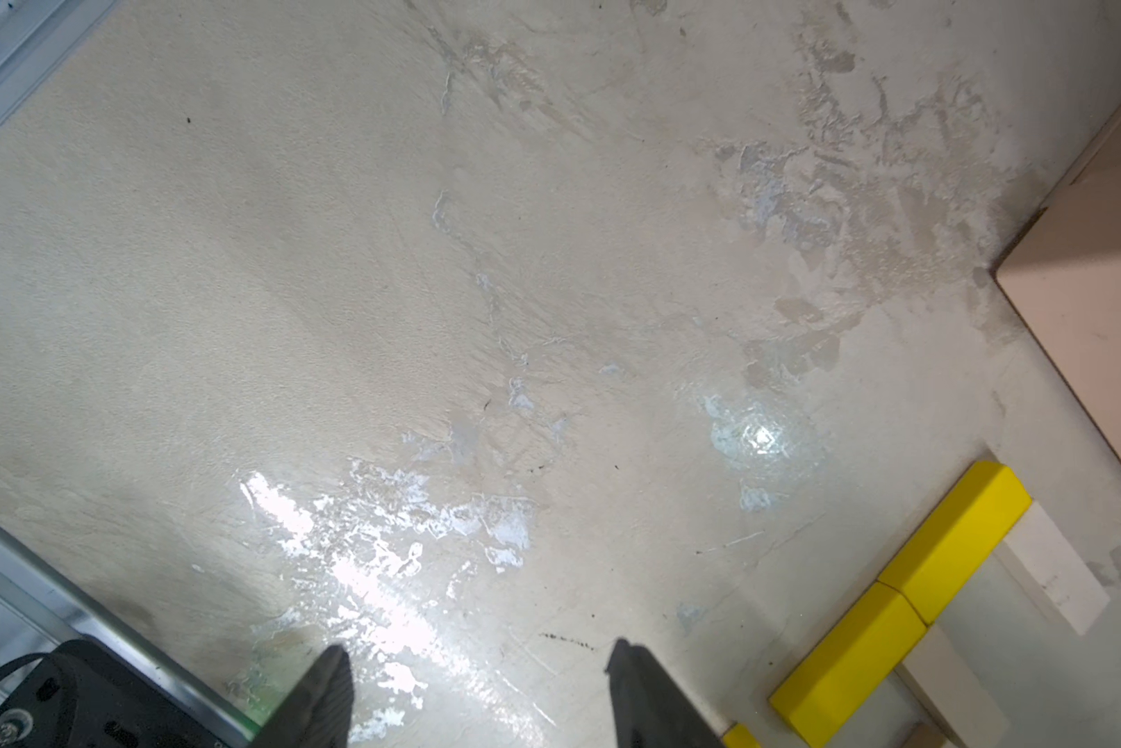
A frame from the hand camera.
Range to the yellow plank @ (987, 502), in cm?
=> 26.0 cm
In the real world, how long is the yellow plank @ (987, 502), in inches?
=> 3.6 in
